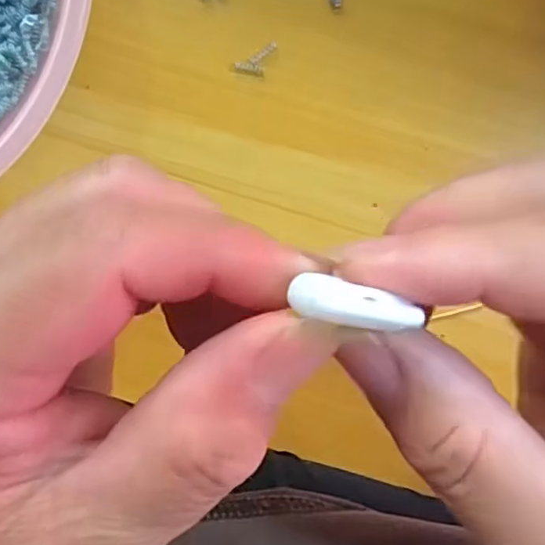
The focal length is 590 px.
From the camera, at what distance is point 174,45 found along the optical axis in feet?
0.735

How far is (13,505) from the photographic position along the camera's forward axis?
0.101m

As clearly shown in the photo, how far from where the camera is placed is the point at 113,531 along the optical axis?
103 millimetres

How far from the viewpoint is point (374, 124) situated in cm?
22.1

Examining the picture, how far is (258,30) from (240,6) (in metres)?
0.012

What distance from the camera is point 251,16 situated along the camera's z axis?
0.221 metres

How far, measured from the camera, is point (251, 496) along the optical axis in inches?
7.94

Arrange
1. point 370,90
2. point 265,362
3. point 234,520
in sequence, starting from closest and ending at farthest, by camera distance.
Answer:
point 265,362 < point 234,520 < point 370,90

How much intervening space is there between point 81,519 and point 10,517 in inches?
0.47

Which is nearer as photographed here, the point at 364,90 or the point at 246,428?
the point at 246,428

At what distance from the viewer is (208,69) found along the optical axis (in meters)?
0.225

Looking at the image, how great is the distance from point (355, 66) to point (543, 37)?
0.069 metres

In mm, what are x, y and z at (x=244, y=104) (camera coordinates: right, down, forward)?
(-11, -65, 225)

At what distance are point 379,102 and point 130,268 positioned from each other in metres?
0.157

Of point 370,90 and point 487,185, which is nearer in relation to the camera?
point 487,185

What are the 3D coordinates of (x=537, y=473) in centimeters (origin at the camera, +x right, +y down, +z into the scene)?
(4.6, 3.5, 10.2)

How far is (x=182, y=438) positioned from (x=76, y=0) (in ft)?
0.519

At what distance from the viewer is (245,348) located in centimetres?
9.7

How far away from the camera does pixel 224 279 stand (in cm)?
9.8

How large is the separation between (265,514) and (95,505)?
10.8 centimetres

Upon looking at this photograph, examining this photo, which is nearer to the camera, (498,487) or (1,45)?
(498,487)

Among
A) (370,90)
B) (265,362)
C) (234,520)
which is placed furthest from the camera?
(370,90)

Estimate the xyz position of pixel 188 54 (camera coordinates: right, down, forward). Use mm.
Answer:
(-33, -84, 224)
